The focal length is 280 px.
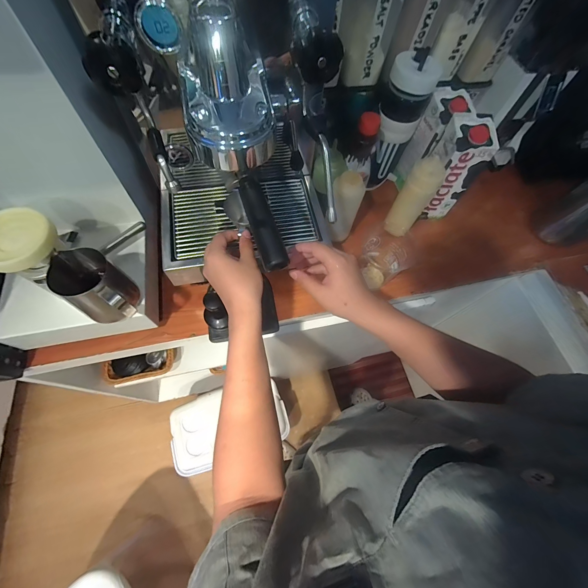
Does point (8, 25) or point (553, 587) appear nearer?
point (553, 587)

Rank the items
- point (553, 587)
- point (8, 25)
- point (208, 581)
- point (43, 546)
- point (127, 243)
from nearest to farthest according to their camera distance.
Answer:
point (553, 587), point (208, 581), point (8, 25), point (127, 243), point (43, 546)

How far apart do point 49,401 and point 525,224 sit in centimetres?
180.4

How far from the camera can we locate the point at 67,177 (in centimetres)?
40.8

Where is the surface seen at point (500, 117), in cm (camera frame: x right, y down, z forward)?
(45.0, -38.4, 60.7)

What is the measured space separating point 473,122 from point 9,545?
6.323 ft

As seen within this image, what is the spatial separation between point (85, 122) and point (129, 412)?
1298mm

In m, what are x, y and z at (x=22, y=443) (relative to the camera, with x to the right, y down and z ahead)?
(-1.133, 0.624, 1.162)

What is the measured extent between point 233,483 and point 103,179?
17.79 inches

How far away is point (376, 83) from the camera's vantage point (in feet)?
1.81

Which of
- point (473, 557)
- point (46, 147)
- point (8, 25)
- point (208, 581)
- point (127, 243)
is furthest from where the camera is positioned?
point (127, 243)

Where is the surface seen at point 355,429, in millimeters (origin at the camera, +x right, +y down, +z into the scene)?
(88, 194, 400)

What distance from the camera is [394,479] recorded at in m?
0.21

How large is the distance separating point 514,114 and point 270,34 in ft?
1.79

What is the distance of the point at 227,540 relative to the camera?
25.5 cm

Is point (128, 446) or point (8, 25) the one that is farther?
point (128, 446)

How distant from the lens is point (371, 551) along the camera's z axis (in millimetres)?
194

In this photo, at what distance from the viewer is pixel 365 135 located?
0.48 m

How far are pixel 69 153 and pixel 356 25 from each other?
0.49 meters

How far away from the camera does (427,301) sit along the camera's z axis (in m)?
0.66

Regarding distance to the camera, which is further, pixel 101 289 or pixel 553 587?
pixel 101 289

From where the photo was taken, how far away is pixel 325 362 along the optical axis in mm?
1356

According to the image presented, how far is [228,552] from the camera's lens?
0.24 metres
